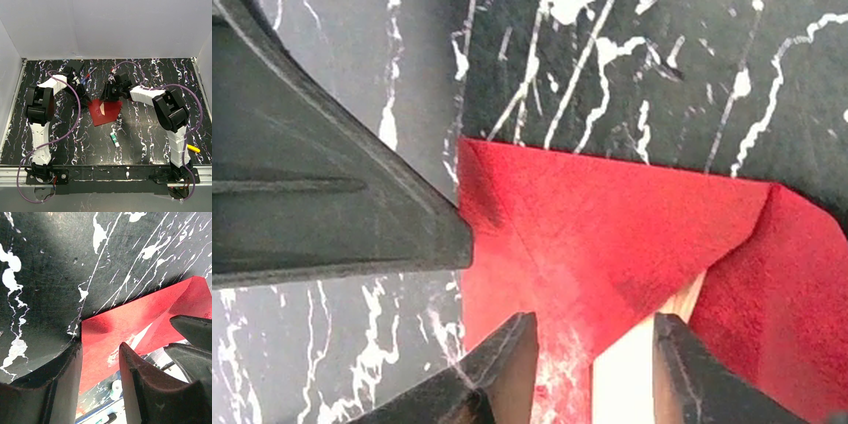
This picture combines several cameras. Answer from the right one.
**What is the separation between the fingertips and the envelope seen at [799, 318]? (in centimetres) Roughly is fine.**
5 centimetres

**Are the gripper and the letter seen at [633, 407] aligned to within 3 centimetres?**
no

